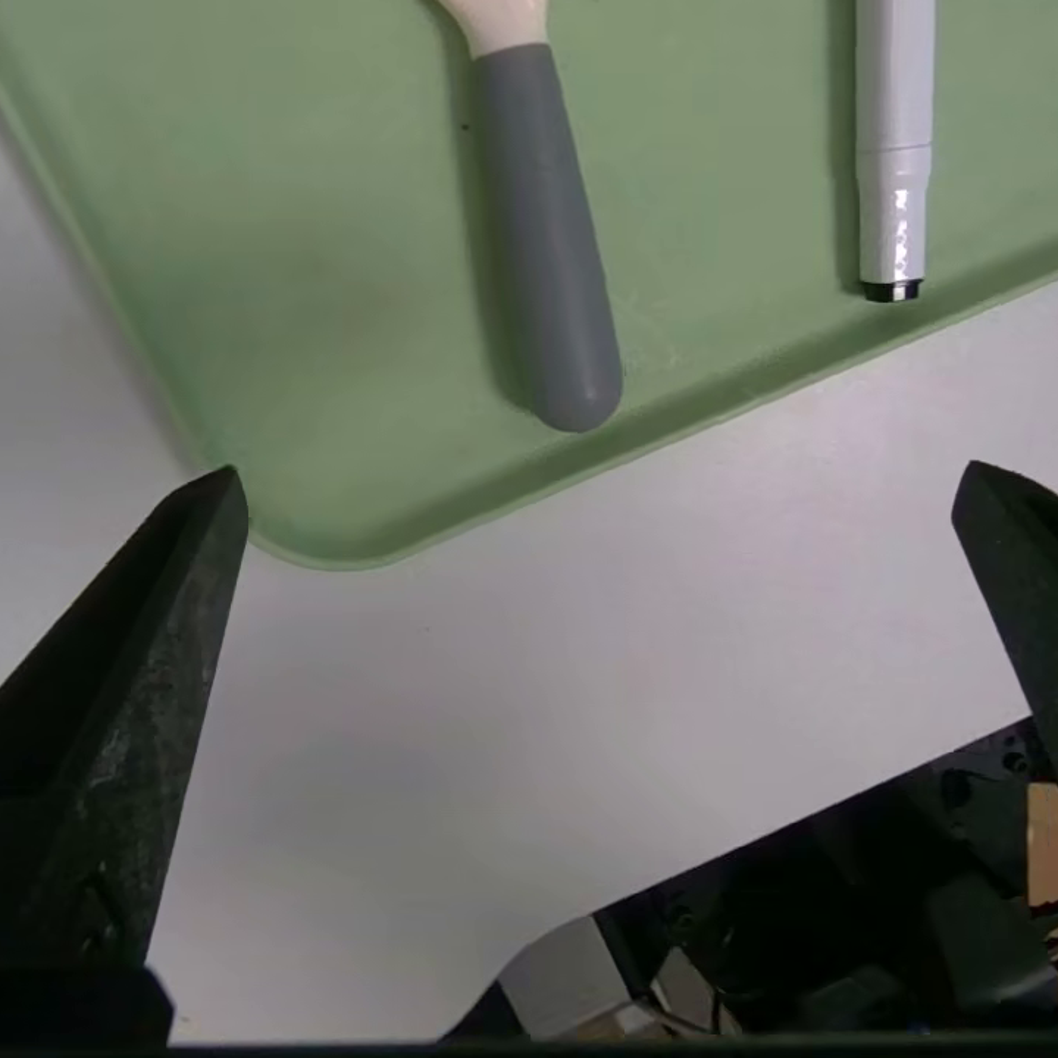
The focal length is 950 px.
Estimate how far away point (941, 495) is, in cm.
26.9
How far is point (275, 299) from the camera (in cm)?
22.1
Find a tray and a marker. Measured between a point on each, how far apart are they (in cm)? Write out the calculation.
Tray: at (240, 130), depth ≈ 20.8 cm
Marker: at (905, 83), depth ≈ 21.5 cm
Offset in the image plane ≈ 15.1 cm
Depth offset = 21.5 - 20.8 = 0.7 cm
Straight-line distance = √(offset in the image plane² + depth offset²) = √(15.1² + 0.7²) = 15.1 cm
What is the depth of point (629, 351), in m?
0.24
